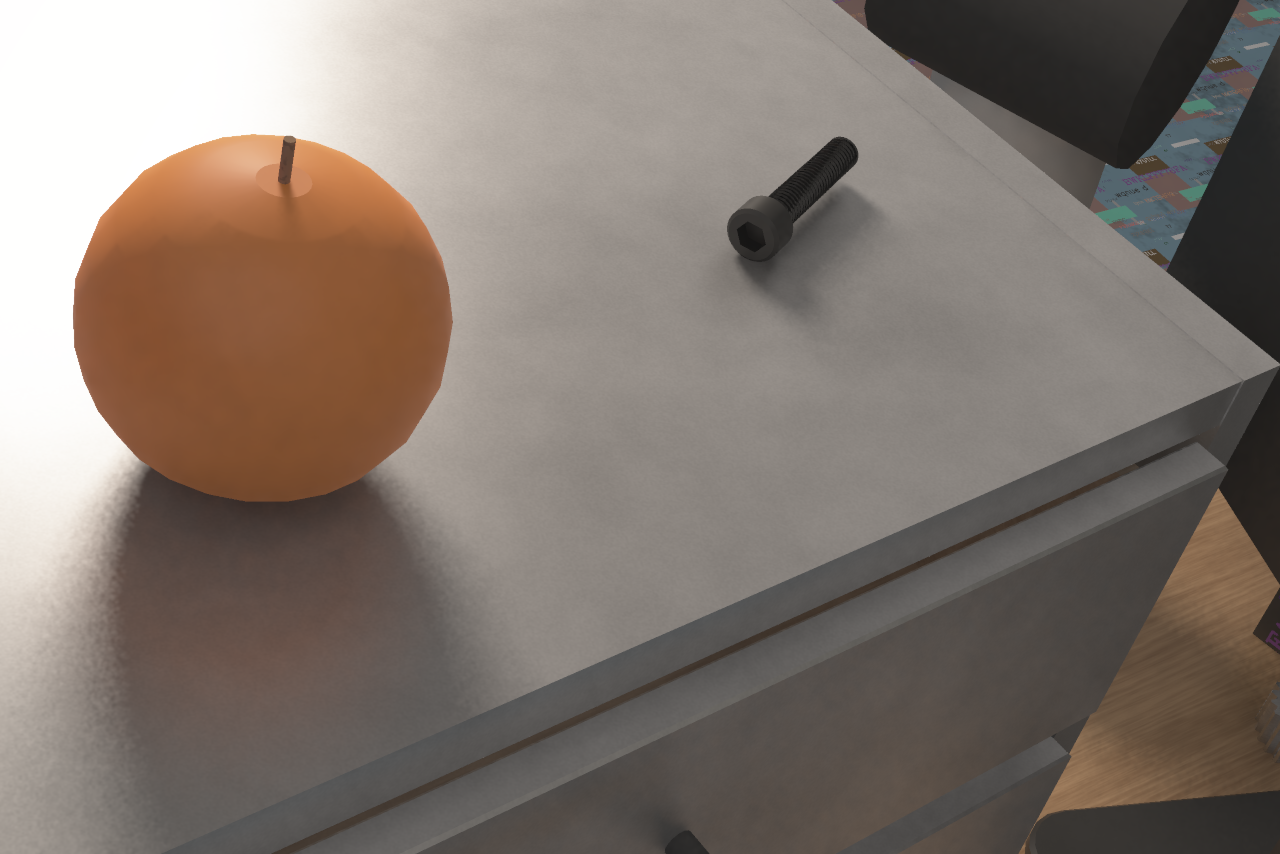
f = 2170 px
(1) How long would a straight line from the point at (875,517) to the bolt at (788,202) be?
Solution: Approximately 10.7 cm.
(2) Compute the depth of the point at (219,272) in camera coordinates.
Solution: Approximately 42.1 cm.
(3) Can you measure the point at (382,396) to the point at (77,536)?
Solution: Approximately 7.3 cm.
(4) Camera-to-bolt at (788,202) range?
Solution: Approximately 57.9 cm.
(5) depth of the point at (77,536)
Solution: Approximately 45.1 cm.
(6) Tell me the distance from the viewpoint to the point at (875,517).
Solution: Approximately 51.1 cm.
